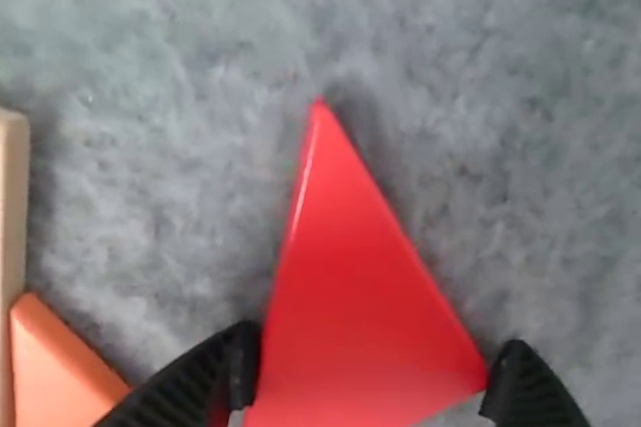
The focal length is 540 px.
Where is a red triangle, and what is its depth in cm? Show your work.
Pixel: (369, 352)
Endpoints: (270, 304), (476, 349)
Apparent span = sqrt((476 - 270)^2 + (349 - 304)^2) = 211 px
Real span: about 4.3 cm
Distance = focal length * real span / apparent span = 540 * 4.3 / 211 = 11.0 cm
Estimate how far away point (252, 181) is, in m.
0.105
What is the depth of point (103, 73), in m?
0.098
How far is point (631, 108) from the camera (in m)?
0.098
